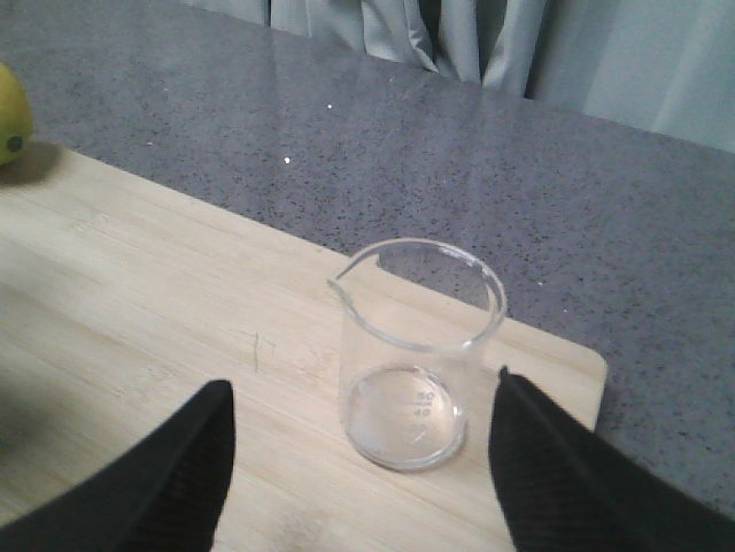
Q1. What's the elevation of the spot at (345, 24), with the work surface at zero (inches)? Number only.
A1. 0.9

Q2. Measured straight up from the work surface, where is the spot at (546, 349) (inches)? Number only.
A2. 0.7

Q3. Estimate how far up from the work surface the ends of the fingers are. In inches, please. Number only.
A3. 3.4

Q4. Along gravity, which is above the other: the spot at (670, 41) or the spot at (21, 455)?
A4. spot at (670, 41)

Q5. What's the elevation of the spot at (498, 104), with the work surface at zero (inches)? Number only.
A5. 0.0

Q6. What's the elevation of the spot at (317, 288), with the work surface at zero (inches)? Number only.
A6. 0.7

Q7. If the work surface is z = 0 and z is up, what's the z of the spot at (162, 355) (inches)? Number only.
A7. 0.7

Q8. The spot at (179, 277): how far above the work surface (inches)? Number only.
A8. 0.7

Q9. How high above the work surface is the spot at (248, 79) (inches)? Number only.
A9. 0.0

